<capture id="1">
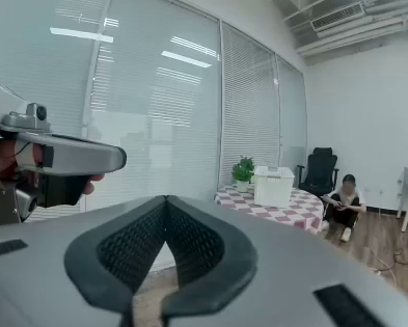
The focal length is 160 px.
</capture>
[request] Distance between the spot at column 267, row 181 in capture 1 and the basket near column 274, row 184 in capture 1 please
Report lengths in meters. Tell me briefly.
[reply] Somewhere around 0.051 meters.
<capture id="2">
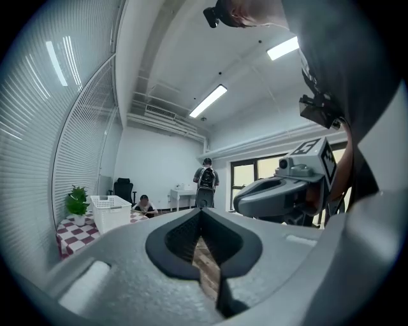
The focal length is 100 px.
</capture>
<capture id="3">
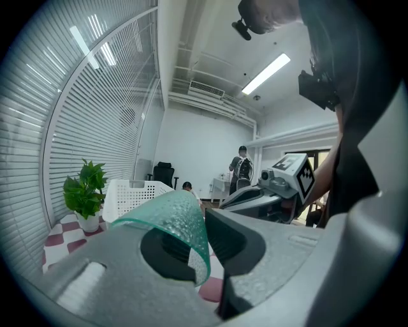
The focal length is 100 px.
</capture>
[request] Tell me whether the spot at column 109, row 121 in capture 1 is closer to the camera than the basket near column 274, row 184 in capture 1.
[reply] Yes
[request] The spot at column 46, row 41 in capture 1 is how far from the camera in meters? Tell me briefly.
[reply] 0.449 meters from the camera.
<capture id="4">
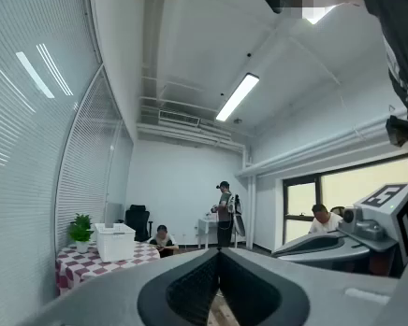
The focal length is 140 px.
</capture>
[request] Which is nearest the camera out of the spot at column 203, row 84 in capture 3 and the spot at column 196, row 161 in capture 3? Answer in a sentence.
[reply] The spot at column 203, row 84 in capture 3 is the nearer one.
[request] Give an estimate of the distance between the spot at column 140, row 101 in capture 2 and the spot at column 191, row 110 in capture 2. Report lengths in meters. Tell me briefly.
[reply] approx 1.686 meters
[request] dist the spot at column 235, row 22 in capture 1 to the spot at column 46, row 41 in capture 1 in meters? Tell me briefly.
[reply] Around 1.863 meters, point to point.
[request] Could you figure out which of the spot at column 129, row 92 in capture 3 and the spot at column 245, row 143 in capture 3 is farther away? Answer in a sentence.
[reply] That would be the spot at column 245, row 143 in capture 3.
